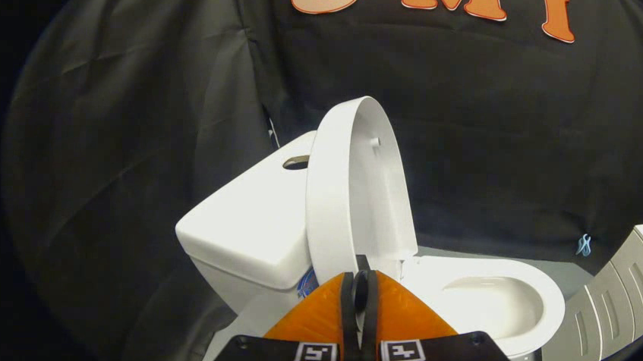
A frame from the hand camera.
**Please tell me the depth of point <248, 49> as seen from the camera.**
89 centimeters

**Measure how far point <533, 196> and the tank at <247, 229> are from each other.**
115 centimeters

**From this vantage point, how far off is the tank at <247, 229>?**
22 centimeters

**Tell me the distance from the camera to point <376, 28>.**
73 centimeters

